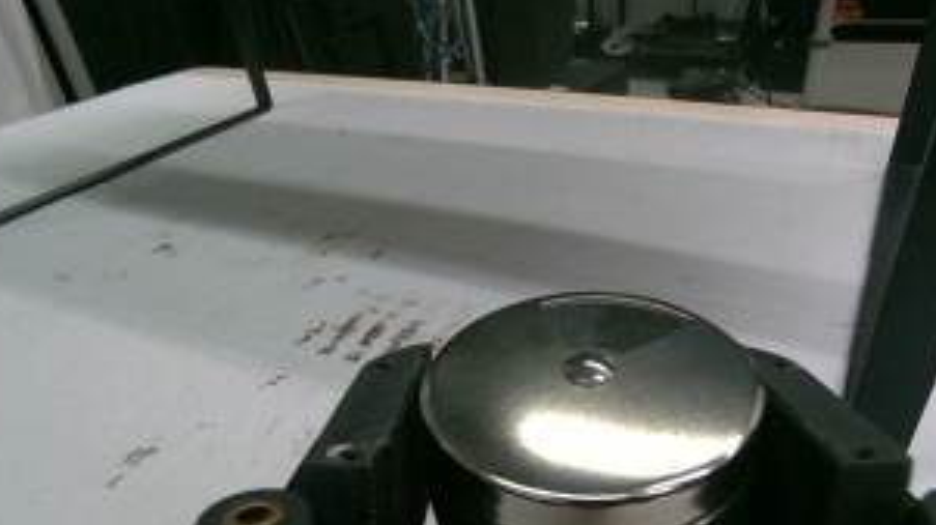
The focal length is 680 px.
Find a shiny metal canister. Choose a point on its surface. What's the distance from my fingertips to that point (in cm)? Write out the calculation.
Where the fingertips would meet: at (565, 397), depth ≈ 11.2 cm
Shiny metal canister: at (592, 396), depth ≈ 7.8 cm
Forward = object depth − fingertip depth = 7.8 − 11.2 = -3.4 cm
Right of the fingertips ≈ 0.0 cm
Down from the fingertips ≈ -0.2 cm
Total distance = √(forward² + right² + down²) = √((-3.4)² + 0.0² + (-0.2)²) = 3.4 cm
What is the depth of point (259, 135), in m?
0.425
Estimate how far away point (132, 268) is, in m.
0.289
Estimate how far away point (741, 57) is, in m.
2.565
